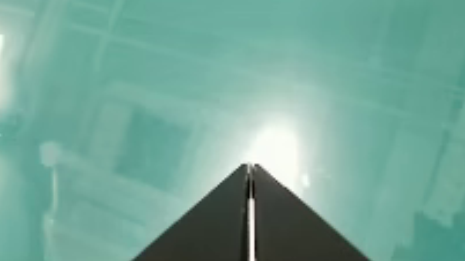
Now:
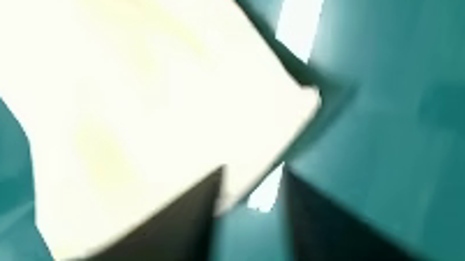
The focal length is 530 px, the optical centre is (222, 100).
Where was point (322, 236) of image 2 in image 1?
on the gripper
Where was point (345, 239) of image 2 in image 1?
on the gripper
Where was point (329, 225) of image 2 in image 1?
on the gripper
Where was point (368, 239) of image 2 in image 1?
on the gripper
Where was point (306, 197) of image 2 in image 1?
on the gripper
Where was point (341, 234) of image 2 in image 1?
on the gripper
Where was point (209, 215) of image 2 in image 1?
on the gripper
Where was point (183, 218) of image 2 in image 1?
on the gripper
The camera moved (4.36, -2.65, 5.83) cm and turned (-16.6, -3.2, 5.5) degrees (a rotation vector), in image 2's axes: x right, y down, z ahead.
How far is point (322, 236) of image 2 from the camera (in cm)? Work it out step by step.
Match in image 1: it moves with the camera, so can't triangulate
Estimated depth: about 11.5 cm
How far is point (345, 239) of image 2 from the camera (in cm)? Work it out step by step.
Match in image 1: it moves with the camera, so can't triangulate
Estimated depth: about 11.3 cm
